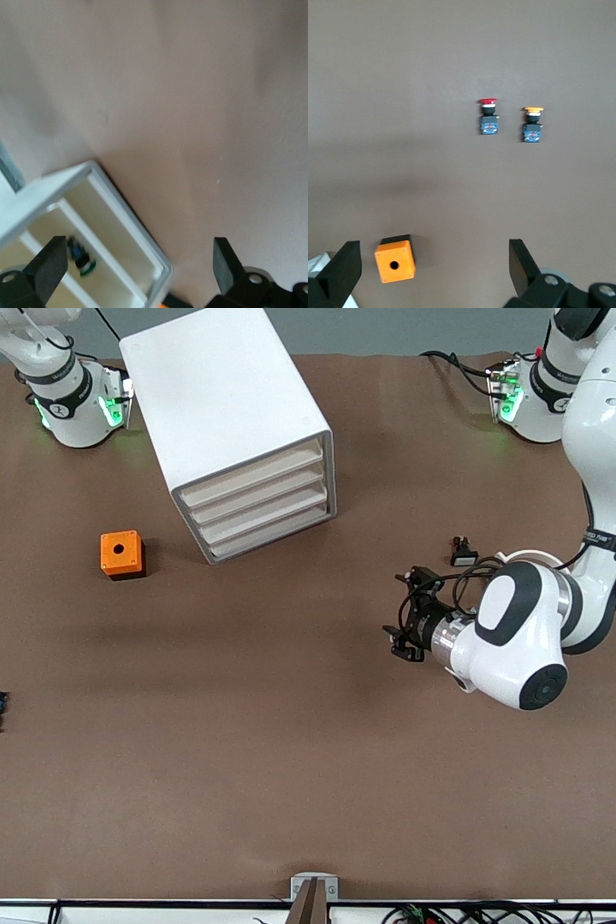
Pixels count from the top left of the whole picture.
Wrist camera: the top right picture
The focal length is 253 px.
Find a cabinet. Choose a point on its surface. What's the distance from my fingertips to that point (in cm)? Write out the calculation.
Where the fingertips would meet: at (434, 244), depth ≈ 16.4 cm
Cabinet: at (396, 258), depth ≈ 55.6 cm
Forward = object depth - fingertip depth = 55.6 - 16.4 = 39.2 cm
Right of the fingertips ≈ -11.2 cm
Down from the fingertips ≈ 17.6 cm
Distance = sqrt(forward^2 + right^2 + down^2) = sqrt(39.2^2 + (-11.2)^2 + 17.6^2) = 44.4 cm
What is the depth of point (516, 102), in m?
0.57
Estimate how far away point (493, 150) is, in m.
0.59
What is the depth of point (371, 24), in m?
0.54
